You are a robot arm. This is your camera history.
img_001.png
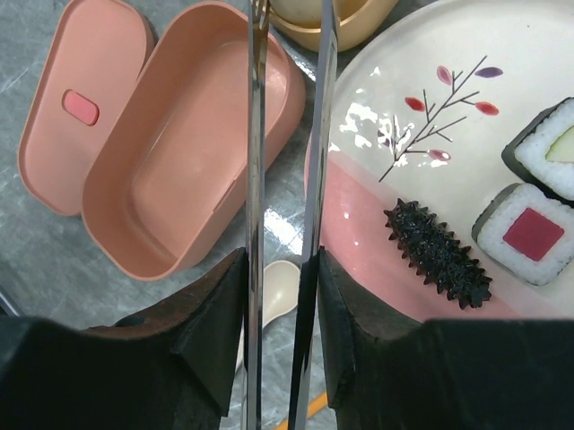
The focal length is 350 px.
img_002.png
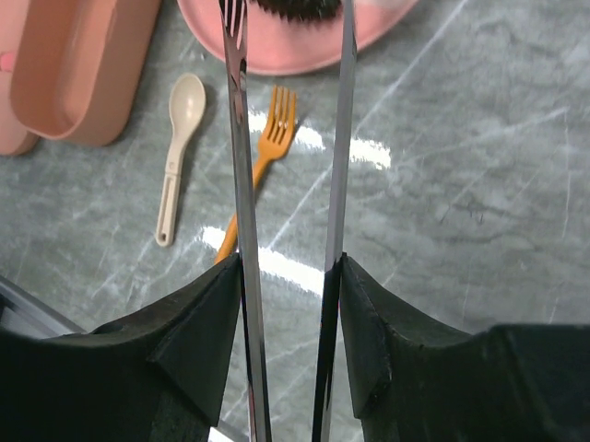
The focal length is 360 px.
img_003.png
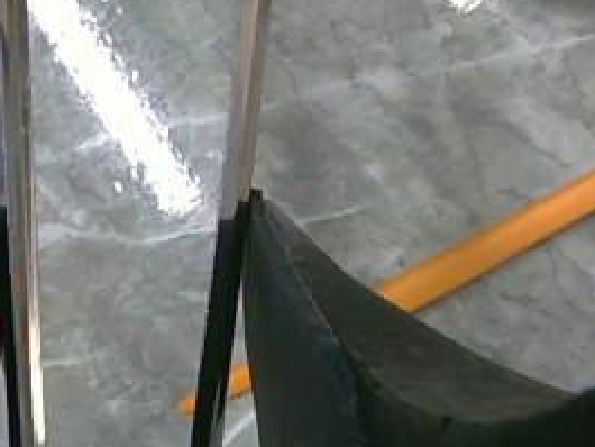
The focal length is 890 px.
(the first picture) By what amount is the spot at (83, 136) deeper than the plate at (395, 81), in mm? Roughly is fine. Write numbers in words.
Eighty-seven millimetres.
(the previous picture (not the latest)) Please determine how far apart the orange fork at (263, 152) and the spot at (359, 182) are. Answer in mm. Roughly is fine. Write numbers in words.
Seventy-one millimetres.
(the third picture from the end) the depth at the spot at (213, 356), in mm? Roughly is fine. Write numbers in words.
Ninety-two millimetres.
